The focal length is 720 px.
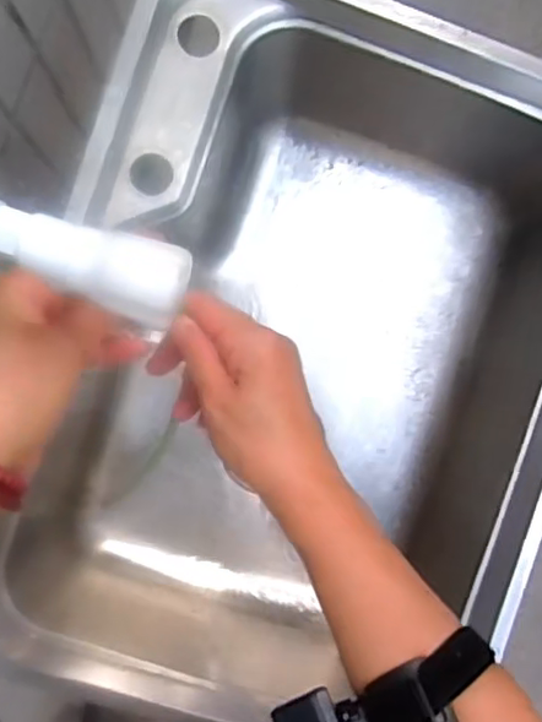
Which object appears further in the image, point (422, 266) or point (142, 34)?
point (422, 266)

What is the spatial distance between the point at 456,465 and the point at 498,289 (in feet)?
0.61

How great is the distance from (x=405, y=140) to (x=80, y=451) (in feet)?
1.50

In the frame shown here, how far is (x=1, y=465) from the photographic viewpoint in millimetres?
325

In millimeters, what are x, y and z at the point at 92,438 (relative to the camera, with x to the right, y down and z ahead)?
(-177, 77, 725)

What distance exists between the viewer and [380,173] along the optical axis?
759 mm

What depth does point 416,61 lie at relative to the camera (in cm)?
58.1

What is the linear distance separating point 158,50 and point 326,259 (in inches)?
11.32

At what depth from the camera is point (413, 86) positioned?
717 millimetres

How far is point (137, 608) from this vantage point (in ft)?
2.24

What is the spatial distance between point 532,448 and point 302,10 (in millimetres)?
386

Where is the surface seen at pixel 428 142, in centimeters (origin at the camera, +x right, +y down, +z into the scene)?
(16.3, -22.4, 74.0)

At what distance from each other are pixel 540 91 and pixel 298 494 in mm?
400

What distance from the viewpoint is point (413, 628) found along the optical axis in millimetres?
337

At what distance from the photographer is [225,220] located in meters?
0.73

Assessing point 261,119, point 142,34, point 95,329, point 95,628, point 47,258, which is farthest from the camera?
point 261,119

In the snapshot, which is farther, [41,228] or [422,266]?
[422,266]

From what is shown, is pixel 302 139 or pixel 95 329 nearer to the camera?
pixel 95 329

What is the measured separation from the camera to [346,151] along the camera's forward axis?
2.456 ft

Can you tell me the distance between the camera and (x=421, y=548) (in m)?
0.73

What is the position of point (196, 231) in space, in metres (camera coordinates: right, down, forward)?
(-0.071, -0.125, 0.703)

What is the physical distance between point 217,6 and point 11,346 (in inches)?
13.66

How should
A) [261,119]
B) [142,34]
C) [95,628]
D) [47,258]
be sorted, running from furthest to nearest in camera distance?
[261,119] > [95,628] > [142,34] > [47,258]
